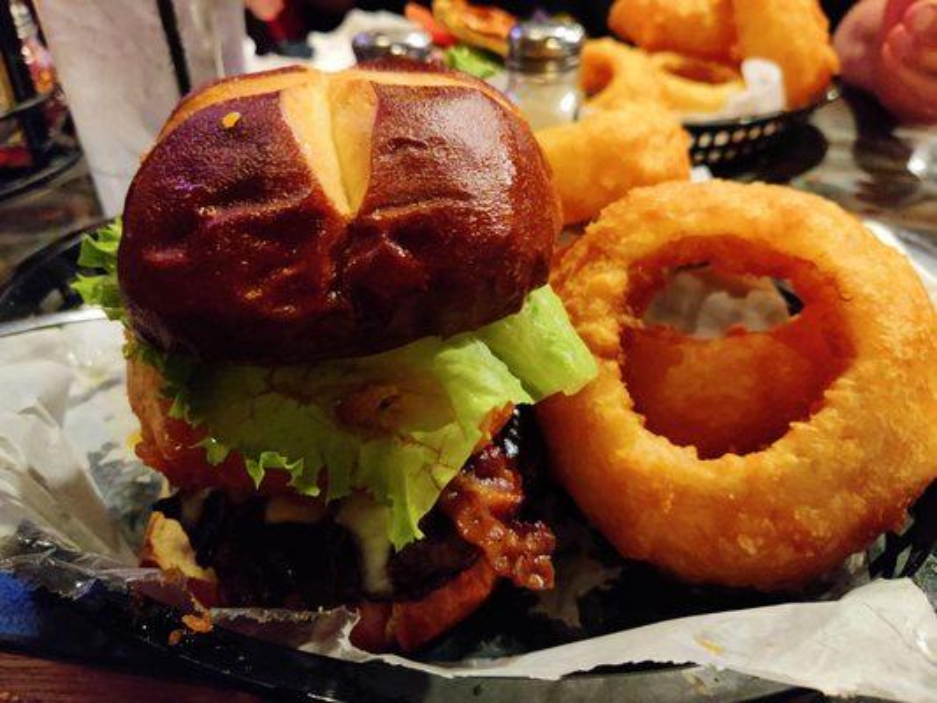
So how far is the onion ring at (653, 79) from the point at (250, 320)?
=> ~14.7 in
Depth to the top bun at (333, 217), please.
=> Depth: 13.6 in.
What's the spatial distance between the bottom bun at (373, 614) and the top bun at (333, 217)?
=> I'd say 4.6 in.
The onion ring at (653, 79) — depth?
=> 26.1 in from the camera.
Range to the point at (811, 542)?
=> The point at (811, 542) sits about 14.9 in away.
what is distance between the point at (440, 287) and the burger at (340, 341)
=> Straight line: 1.2 in.
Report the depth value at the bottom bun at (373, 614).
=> Approximately 15.1 in.
